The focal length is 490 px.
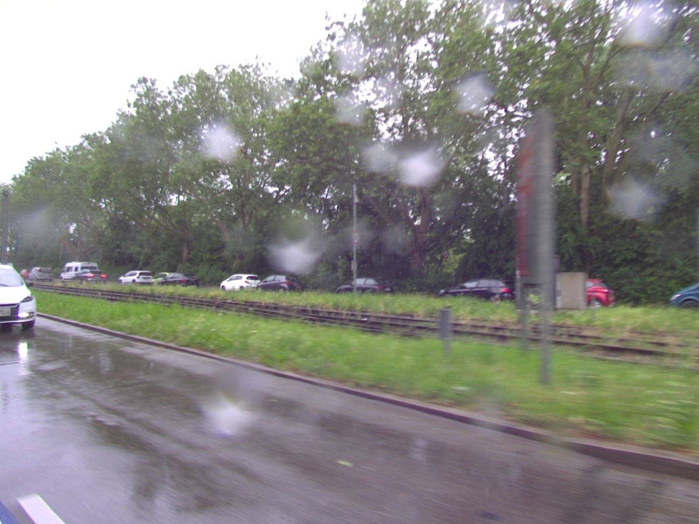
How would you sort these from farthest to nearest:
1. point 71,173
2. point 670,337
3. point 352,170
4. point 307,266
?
1. point 71,173
2. point 307,266
3. point 352,170
4. point 670,337

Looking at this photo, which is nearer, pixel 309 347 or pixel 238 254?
pixel 309 347

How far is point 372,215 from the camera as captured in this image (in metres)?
38.4

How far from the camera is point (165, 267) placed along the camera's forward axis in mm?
54015

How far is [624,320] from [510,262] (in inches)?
642

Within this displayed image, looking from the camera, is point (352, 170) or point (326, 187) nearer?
point (352, 170)

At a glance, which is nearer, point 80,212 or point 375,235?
point 375,235

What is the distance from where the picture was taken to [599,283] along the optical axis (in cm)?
2696

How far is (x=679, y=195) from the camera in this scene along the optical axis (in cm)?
2149

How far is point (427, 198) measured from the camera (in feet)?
115

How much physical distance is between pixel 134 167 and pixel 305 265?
21435mm

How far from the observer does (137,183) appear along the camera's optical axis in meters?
47.6

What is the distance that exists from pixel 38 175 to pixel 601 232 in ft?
222

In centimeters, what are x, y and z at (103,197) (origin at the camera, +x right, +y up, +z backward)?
(-2401, 613, -4983)

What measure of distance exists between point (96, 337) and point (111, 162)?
3581 cm

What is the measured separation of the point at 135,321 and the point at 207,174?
27.5m

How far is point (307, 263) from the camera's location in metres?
40.5

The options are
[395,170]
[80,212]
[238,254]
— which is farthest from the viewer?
[80,212]

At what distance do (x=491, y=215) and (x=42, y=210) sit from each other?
6433cm

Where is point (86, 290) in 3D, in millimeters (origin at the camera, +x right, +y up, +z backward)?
(-20356, -2119, -39464)

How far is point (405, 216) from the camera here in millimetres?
33308

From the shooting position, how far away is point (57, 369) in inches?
346

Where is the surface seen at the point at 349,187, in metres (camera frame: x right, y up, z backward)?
(0.00, 4.14, -27.98)
